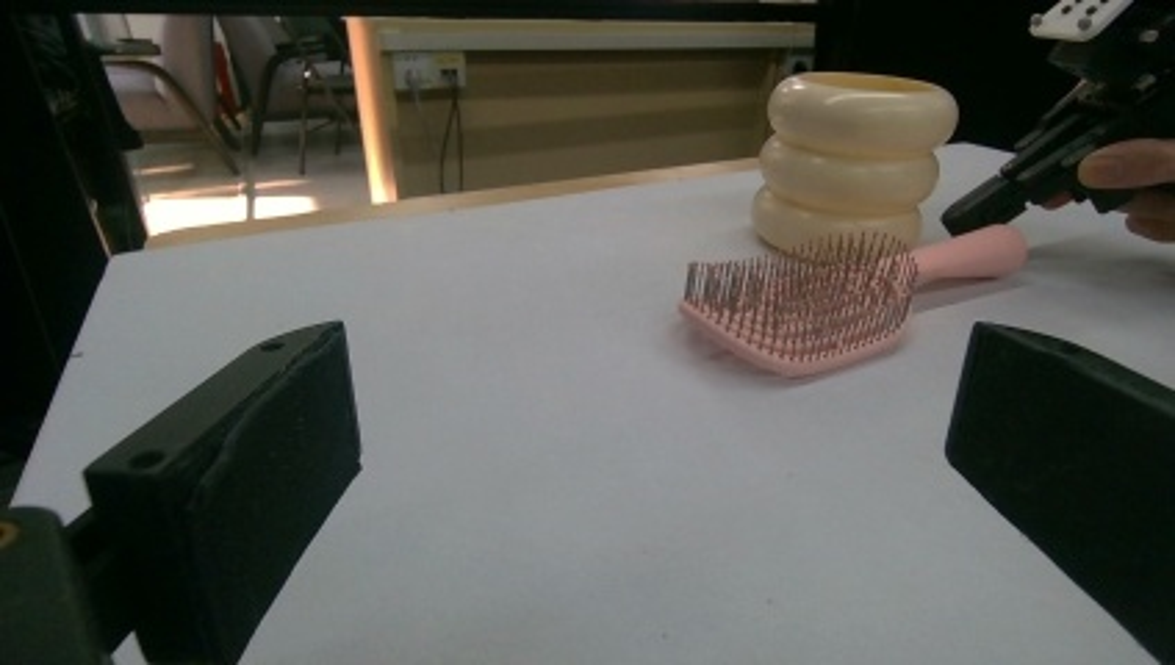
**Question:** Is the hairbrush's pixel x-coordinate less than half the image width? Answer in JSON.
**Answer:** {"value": "no"}

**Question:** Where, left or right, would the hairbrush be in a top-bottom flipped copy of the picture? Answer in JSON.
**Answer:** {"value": "right"}

